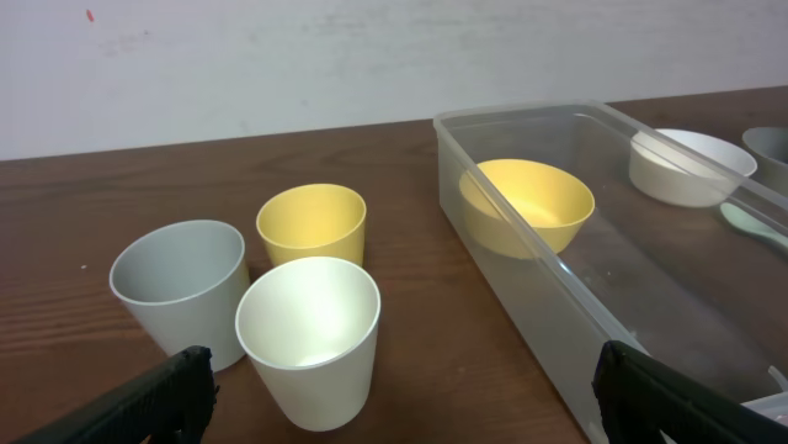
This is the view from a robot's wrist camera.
Q1. Which side should I shove the container at (663, 283) from, right or left, so it slides out of the frame across the closer side edge?
A1. left

Q2. Suppose you stand behind the camera facing the same way. Which shoulder, left or right, is the container at (663, 283) closer to?
A2. right

